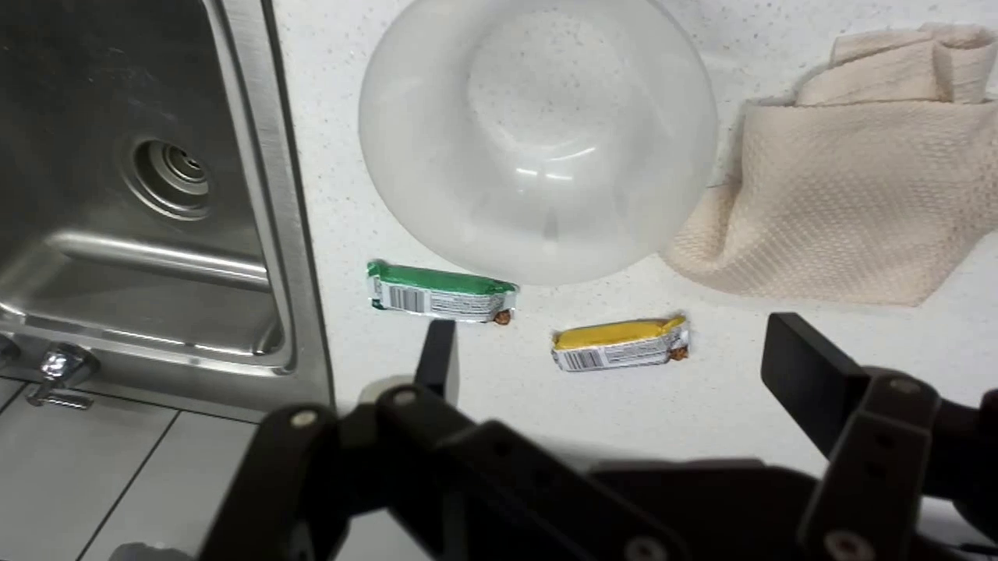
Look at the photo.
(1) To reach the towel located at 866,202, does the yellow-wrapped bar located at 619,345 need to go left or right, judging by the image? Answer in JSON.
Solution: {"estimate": "right"}
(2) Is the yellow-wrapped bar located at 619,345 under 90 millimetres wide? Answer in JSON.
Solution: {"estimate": true}
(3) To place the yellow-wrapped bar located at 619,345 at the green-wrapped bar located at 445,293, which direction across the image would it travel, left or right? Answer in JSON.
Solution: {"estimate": "left"}
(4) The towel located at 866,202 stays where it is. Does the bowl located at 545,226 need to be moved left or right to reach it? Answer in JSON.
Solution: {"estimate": "right"}
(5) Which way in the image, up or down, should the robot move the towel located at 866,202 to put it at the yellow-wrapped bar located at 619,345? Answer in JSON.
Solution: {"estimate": "down"}
